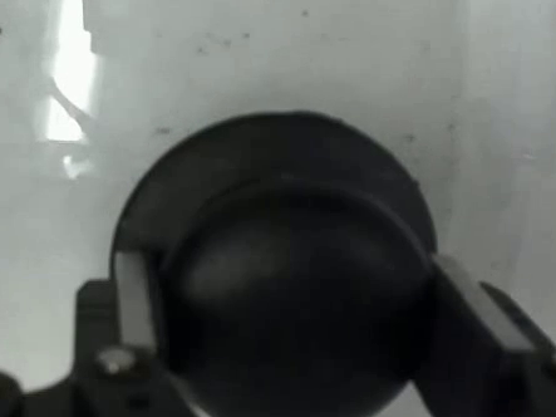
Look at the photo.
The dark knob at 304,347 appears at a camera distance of 15 centimeters.
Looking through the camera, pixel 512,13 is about 20 centimeters away.
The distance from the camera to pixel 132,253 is 16 centimeters.
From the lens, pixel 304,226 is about 15 centimeters away.
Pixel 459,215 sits 21 centimeters from the camera.
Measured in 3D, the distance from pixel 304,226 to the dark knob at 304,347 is 2 centimeters.
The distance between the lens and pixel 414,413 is 23 centimeters.
